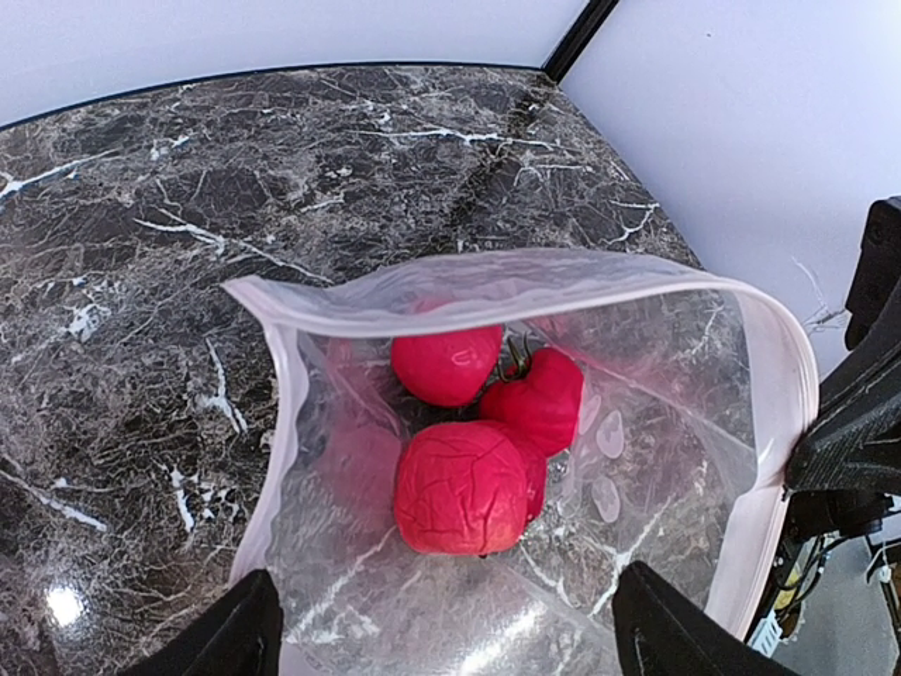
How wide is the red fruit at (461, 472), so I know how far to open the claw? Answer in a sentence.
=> A gripper closing on the red fruit at (461, 472) needs an opening of about 58 millimeters.
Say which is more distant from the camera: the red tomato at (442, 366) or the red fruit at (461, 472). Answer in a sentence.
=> Measured from the camera, the farther of the red tomato at (442, 366) and the red fruit at (461, 472) is the red tomato.
